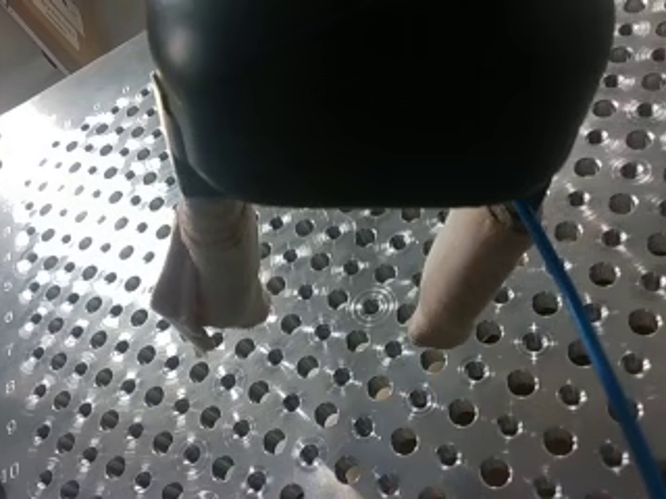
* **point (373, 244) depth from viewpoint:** 24.1 cm.
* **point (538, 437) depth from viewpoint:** 18.2 cm.
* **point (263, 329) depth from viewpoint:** 23.6 cm.
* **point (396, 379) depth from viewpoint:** 20.6 cm.
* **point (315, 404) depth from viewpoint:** 21.1 cm.
